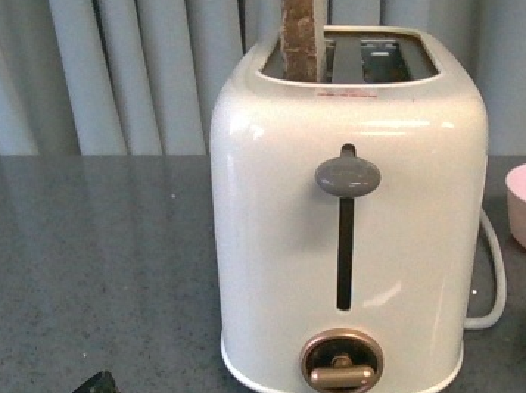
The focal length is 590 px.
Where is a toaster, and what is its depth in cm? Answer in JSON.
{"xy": [349, 175], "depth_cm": 21.6}
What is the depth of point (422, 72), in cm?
29.1
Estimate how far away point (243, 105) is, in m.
0.244
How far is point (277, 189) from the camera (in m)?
0.244
